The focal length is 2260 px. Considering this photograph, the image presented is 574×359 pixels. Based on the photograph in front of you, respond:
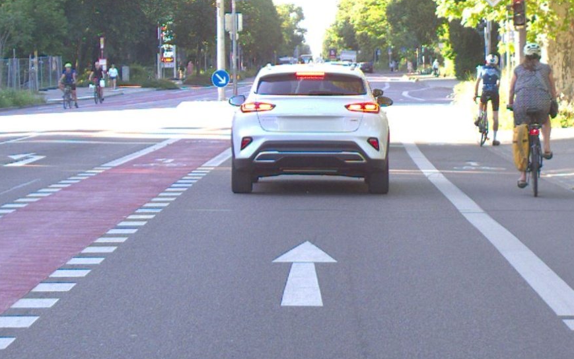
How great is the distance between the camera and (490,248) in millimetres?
17875

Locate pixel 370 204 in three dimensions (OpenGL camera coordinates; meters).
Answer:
(0.87, -0.26, -23.73)

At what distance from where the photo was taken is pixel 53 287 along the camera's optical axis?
14817 millimetres

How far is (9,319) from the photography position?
13103 mm

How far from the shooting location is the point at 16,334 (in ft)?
40.7

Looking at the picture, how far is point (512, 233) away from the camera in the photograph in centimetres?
1919

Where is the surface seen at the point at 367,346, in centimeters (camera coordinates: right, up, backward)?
(42, -86, -1181)

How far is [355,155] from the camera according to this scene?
25.1 meters

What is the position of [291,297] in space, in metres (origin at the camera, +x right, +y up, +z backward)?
(0.03, -0.73, -14.21)

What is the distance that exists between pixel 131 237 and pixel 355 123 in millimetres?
6547

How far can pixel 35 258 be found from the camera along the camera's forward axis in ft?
56.0

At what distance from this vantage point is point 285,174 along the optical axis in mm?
25673

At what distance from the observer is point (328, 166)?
83.3ft
